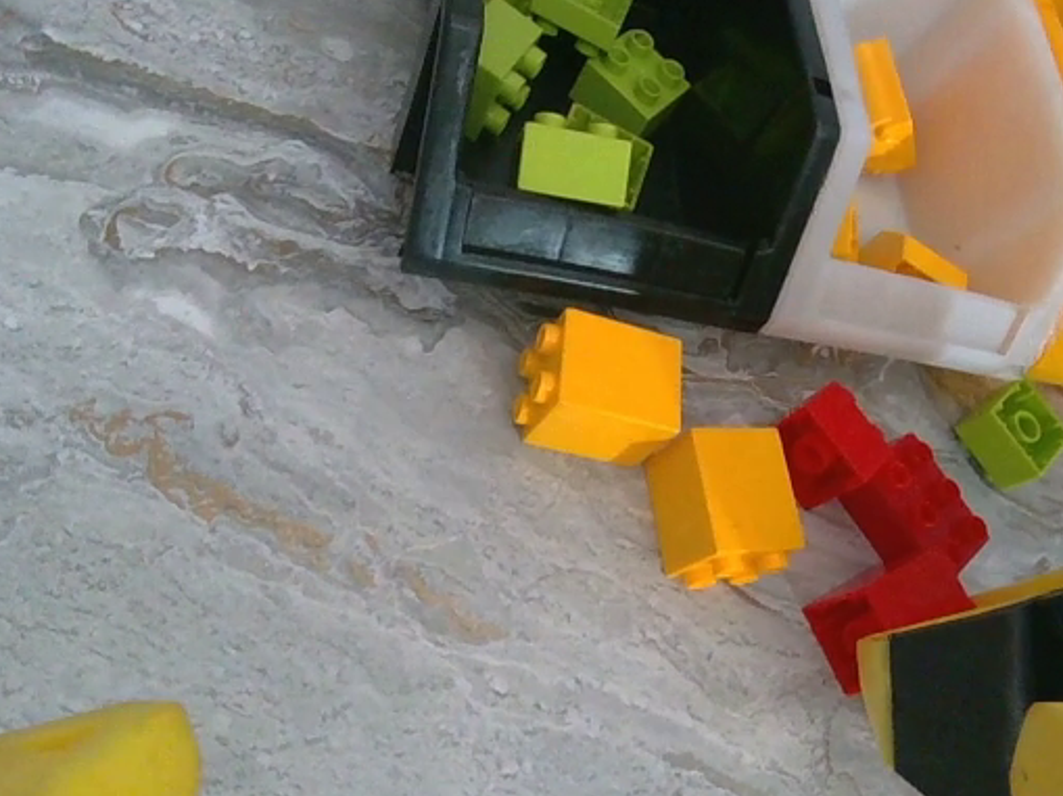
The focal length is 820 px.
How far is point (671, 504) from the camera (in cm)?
25.1
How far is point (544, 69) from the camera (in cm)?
30.9
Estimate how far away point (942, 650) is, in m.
0.197
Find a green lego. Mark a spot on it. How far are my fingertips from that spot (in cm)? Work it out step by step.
Where the fingertips would meet: pixel (604, 750), depth ≈ 9.3 cm
Green lego: pixel (1016, 433), depth ≈ 31.8 cm
Forward = object depth − fingertip depth = 31.8 − 9.3 = 22.5 cm
Right of the fingertips ≈ 16.4 cm
Down from the fingertips ≈ -3.8 cm
Total distance = √(forward² + right² + down²) = √(22.5² + 16.4² + (-3.8)²) = 28.1 cm
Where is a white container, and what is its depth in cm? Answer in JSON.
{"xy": [959, 149], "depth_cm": 34.6}
